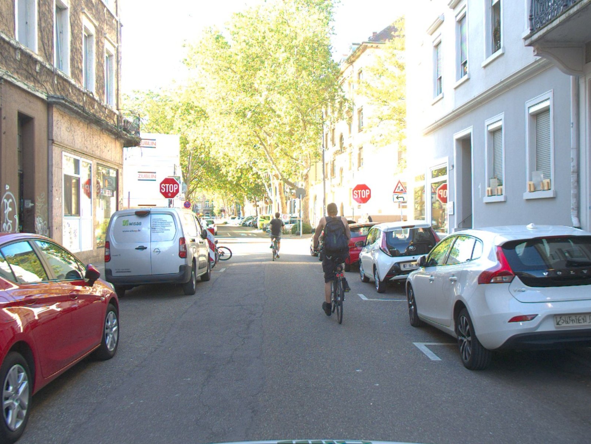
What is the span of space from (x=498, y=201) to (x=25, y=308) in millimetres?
13250

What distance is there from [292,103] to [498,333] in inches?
1596

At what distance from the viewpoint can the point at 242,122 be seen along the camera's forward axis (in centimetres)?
4810

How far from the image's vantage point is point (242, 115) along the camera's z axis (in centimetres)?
4835

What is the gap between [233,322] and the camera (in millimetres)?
9034

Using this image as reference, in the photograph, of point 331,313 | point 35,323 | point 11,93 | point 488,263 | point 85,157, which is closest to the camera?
point 35,323

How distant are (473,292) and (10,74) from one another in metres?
11.7

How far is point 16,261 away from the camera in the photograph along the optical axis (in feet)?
16.3

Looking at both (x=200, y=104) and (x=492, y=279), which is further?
(x=200, y=104)

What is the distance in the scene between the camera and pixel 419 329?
28.6 feet

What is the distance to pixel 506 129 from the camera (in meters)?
14.9

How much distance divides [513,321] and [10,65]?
12.4 metres

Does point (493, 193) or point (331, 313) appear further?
point (493, 193)

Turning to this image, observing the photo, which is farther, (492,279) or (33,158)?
(33,158)

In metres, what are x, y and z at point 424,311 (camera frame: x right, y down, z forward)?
(1.81, 1.19, 8.37)

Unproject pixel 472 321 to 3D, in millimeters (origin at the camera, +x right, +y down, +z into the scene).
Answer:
(1894, 1011, 6380)

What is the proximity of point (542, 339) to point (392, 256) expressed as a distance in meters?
7.29

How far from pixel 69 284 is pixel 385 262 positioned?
843cm

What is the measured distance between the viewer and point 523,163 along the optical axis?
1394 cm

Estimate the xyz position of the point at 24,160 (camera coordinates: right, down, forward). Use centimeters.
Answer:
(-690, -150, 1516)

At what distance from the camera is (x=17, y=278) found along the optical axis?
15.2 feet

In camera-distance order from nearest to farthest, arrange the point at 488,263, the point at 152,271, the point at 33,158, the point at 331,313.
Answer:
the point at 488,263, the point at 331,313, the point at 152,271, the point at 33,158

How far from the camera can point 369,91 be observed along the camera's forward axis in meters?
28.9
